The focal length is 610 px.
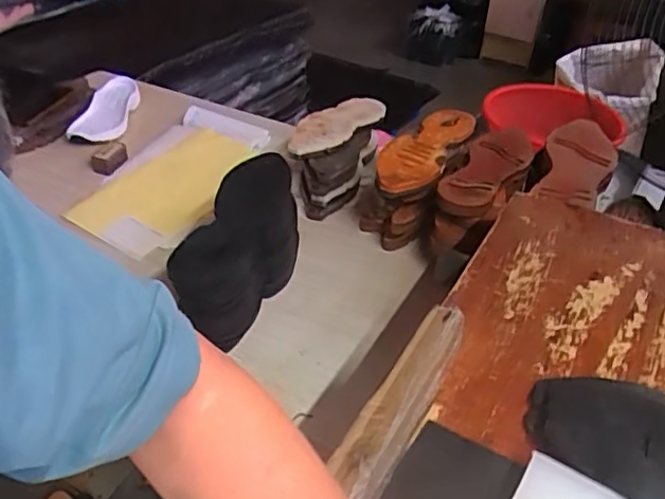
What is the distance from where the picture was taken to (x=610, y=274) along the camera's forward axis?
66.7 centimetres

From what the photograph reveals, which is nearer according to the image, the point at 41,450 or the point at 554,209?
the point at 41,450

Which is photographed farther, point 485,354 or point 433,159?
point 433,159

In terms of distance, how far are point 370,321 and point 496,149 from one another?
383mm

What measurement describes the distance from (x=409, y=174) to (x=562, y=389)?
510 mm

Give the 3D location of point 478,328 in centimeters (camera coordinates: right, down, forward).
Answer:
(14.5, 7.9, 60.6)

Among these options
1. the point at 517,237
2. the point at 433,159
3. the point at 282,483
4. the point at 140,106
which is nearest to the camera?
the point at 282,483

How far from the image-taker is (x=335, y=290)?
0.922 metres

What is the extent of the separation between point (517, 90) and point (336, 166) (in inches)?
44.18

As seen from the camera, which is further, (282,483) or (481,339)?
(481,339)

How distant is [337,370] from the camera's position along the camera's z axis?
820 mm

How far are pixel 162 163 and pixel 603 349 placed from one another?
97.3 centimetres

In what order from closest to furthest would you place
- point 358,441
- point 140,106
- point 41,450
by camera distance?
point 41,450 → point 358,441 → point 140,106

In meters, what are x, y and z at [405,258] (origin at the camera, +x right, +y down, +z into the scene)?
(0.120, 0.015, 1.005)

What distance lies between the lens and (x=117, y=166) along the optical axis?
1201 mm

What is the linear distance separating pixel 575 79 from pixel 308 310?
66.91 inches

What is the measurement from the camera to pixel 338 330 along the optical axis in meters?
0.866

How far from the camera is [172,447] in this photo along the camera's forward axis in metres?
0.347

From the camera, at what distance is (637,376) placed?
56.3cm

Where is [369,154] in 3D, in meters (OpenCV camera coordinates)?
(0.074, -0.192, 1.237)

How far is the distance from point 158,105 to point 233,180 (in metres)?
0.633

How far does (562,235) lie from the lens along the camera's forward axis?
0.715 meters

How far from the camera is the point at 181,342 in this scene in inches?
14.13
